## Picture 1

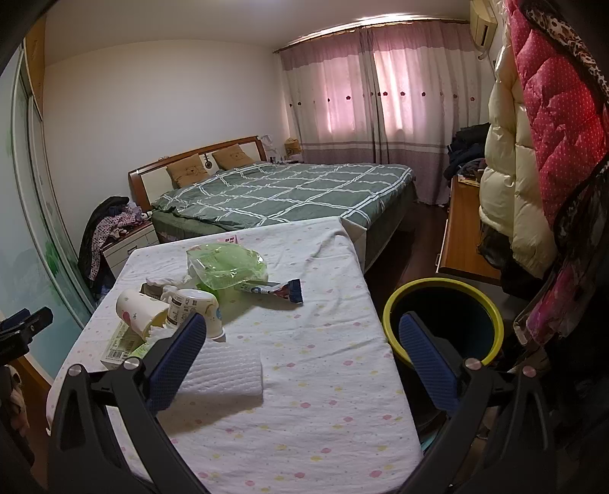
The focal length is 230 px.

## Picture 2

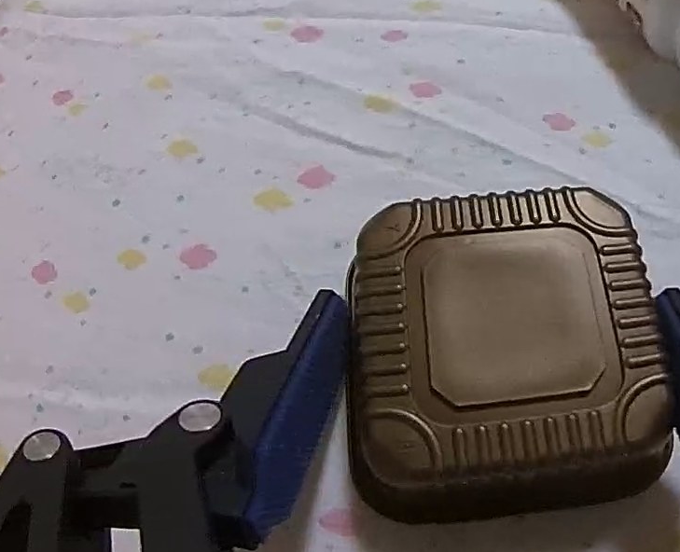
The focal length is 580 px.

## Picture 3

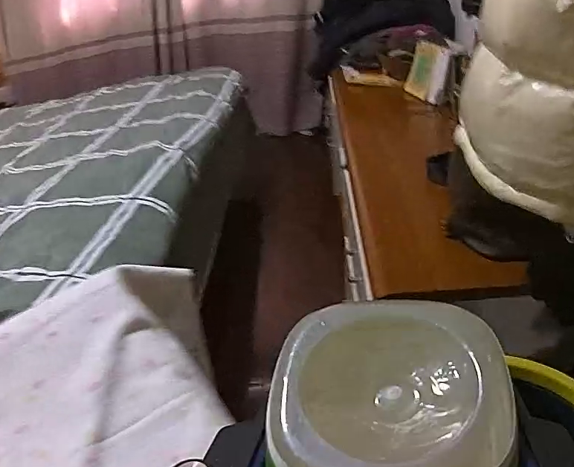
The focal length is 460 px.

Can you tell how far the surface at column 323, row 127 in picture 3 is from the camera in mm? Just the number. 2878
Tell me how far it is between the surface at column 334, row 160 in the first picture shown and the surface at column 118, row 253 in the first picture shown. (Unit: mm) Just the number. 3003
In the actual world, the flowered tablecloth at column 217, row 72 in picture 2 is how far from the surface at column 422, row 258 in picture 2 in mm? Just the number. 109
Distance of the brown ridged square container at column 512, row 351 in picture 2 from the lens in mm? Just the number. 99
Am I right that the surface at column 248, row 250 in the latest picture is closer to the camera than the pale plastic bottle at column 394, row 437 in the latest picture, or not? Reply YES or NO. NO.
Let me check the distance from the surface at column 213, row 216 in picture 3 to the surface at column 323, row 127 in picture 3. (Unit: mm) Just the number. 1611
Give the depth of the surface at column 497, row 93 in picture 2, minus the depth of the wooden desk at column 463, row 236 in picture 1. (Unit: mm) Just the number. -649
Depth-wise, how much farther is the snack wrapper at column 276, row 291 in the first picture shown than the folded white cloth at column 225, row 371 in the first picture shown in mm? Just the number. 127
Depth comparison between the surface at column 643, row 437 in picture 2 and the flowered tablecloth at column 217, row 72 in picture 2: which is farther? flowered tablecloth at column 217, row 72 in picture 2
